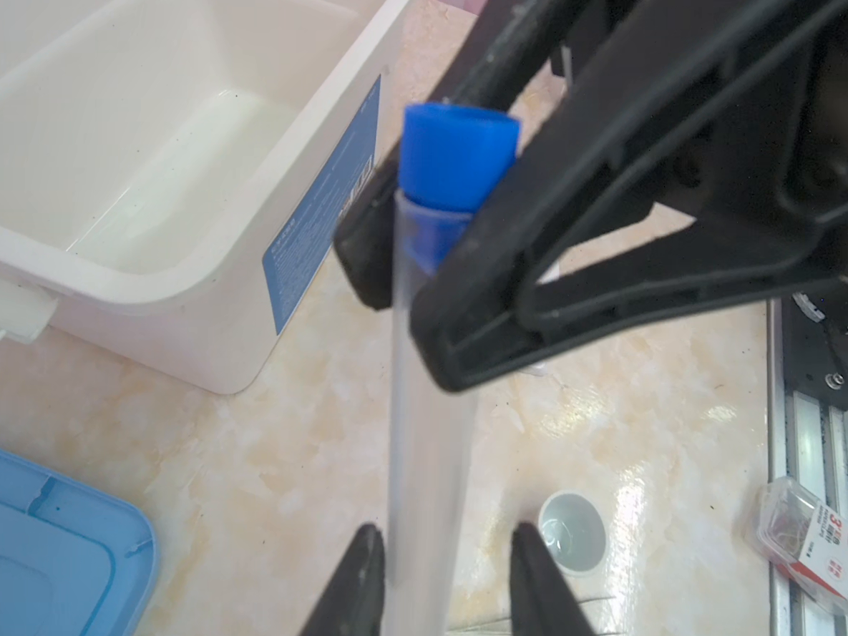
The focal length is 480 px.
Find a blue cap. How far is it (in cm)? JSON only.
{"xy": [459, 143], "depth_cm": 6.0}
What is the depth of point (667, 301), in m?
0.076
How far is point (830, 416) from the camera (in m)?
0.399
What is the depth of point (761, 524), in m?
0.335
